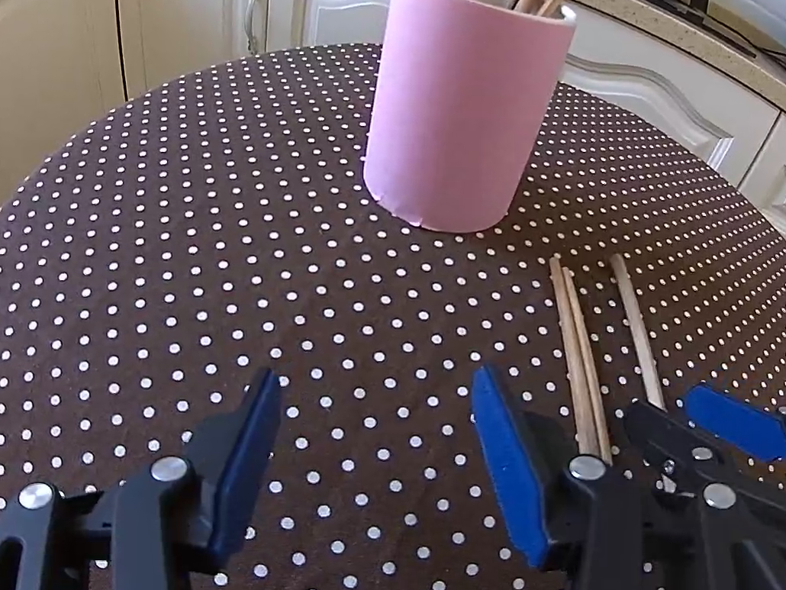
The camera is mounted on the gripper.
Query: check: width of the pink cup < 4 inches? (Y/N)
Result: Y
